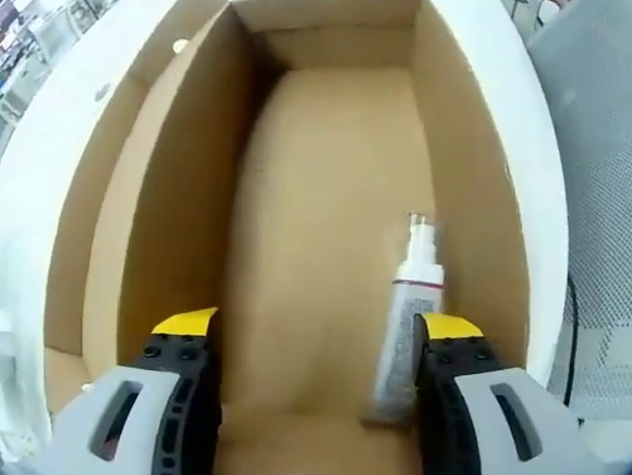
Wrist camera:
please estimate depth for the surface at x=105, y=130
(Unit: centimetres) 18.5
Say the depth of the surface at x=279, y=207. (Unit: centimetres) 18.0
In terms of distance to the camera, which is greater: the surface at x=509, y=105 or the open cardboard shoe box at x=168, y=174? surface at x=509, y=105
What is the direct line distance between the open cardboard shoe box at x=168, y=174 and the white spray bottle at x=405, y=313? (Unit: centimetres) 14.0
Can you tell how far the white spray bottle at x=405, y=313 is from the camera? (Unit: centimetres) 13.0
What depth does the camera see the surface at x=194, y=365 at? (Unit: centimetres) 7.2
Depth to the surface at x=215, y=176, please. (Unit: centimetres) 16.2
